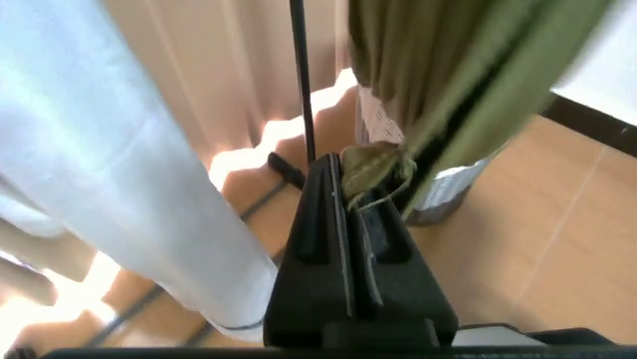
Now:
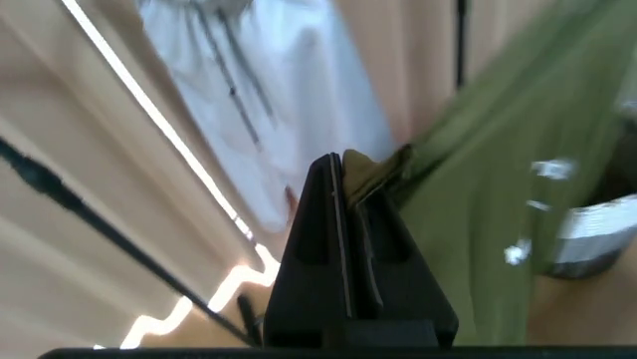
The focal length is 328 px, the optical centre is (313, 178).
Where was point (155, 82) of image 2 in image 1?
out of view
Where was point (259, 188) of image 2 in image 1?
out of view
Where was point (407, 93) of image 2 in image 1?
[230, 15]
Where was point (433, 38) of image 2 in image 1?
out of view
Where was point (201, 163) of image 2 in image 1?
out of view
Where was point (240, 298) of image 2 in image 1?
[14, 351]
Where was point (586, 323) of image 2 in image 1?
[449, 265]
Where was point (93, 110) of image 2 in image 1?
out of view
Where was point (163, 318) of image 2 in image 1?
out of view
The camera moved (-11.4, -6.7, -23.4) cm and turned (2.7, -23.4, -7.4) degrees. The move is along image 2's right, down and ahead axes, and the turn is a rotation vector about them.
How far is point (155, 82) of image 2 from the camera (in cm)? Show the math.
In image 1: out of view, so can't triangulate
Depth ≈ 66.5 cm
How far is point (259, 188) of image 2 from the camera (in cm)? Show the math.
In image 1: out of view, so can't triangulate
Depth ≈ 83.7 cm
